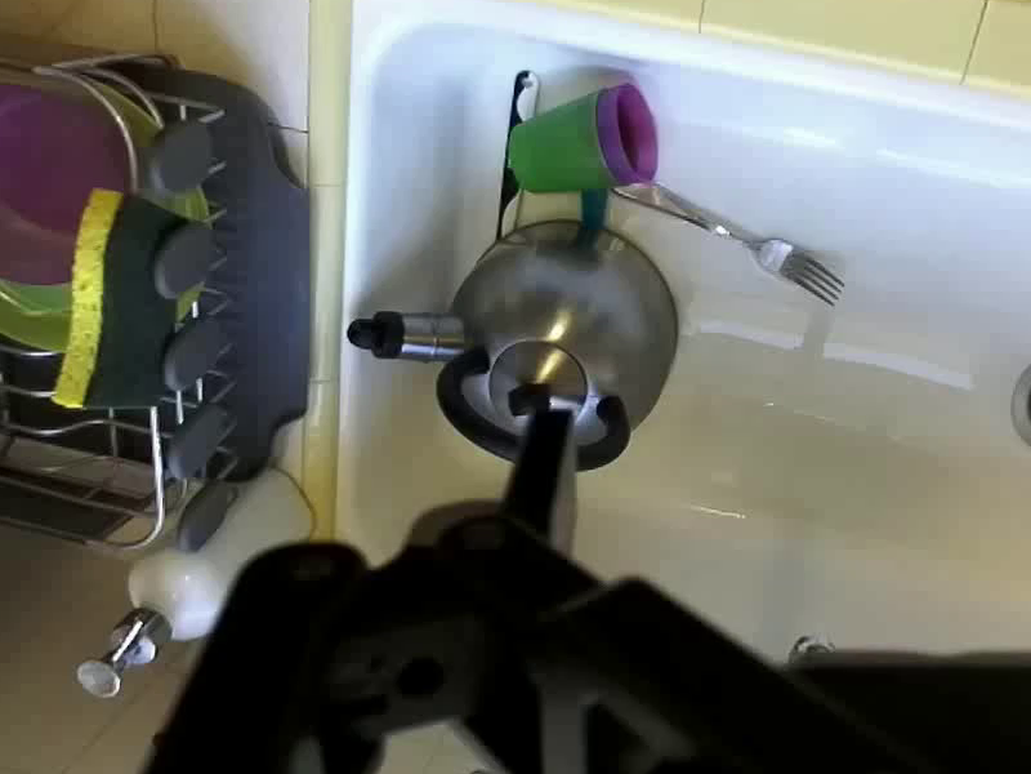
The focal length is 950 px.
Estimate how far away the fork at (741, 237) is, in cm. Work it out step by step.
Physical size: about 19.2 cm
Opposite edges: (636, 183), (842, 290)
Apparent size = sqrt((842 - 636)^2 + (290 - 183)^2) = 232 px
Depth = focal length * physical size / apparent size = 950 * 19.2 / 232 = 78.6 cm
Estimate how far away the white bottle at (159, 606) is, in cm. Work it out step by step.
Physical size: about 19.6 cm
Opposite edges: (77, 673), (300, 494)
Apparent size = sqrt((300 - 77)^2 + (673 - 494)^2) = 286 px
Depth = focal length * physical size / apparent size = 950 * 19.6 / 286 = 65.1 cm
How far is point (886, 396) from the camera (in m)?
0.813
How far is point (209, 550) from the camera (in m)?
0.640
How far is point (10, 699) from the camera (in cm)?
66.2
